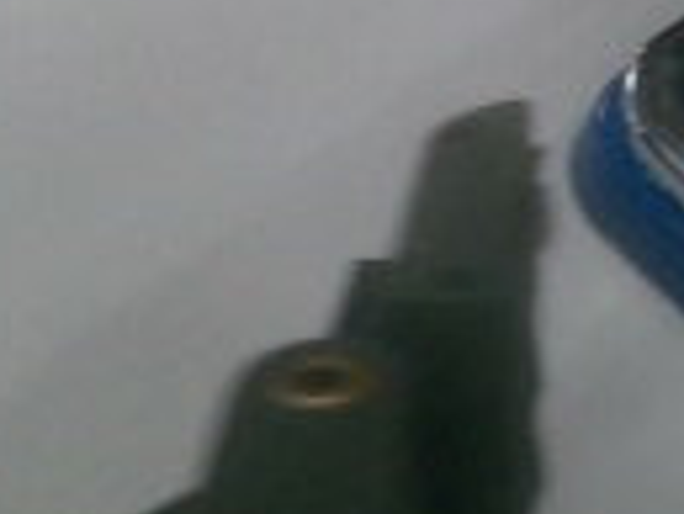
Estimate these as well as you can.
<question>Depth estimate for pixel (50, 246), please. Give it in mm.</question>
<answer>Pixel (50, 246) sits about 147 mm away.</answer>
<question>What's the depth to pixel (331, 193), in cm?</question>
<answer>15 cm, roughly.</answer>
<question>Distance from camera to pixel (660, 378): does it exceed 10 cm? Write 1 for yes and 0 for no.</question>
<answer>1</answer>
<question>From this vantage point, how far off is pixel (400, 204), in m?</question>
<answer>About 0.15 m.</answer>
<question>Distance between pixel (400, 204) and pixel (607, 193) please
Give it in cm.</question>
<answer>Somewhere around 3 cm.</answer>
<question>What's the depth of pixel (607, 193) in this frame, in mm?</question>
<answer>Pixel (607, 193) sits about 143 mm away.</answer>
